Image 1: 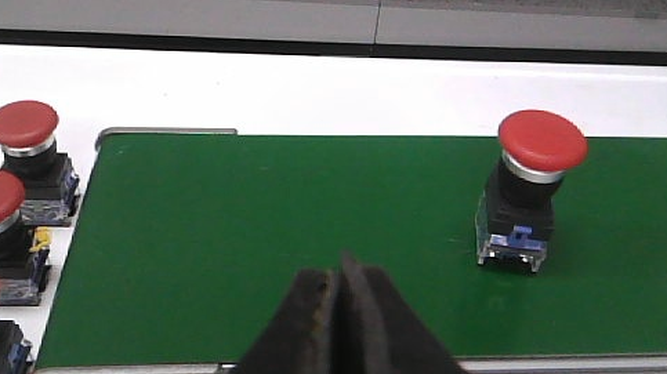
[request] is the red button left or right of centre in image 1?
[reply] right
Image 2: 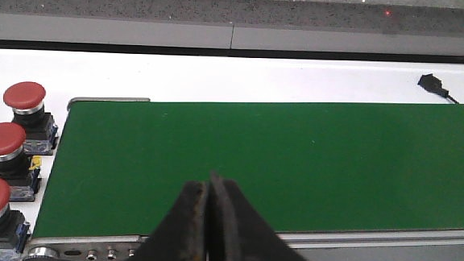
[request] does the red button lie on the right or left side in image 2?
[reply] left
